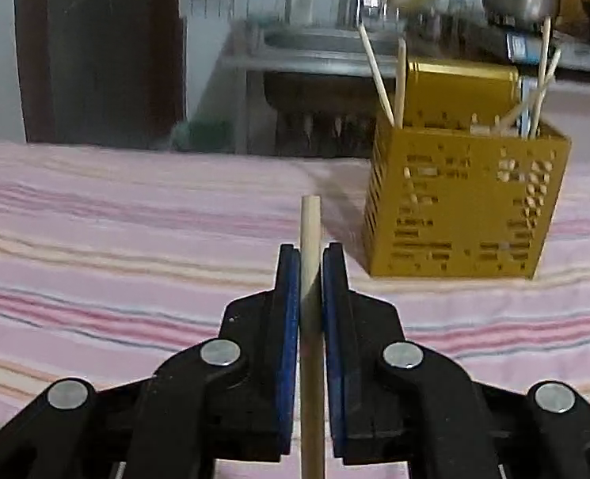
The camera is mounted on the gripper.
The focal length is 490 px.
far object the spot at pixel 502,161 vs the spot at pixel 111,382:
the spot at pixel 502,161
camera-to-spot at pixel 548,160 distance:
34.5cm
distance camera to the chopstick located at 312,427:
11.6cm
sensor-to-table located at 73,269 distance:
36.7cm
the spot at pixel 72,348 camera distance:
30.0cm
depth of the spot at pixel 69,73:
158.6cm
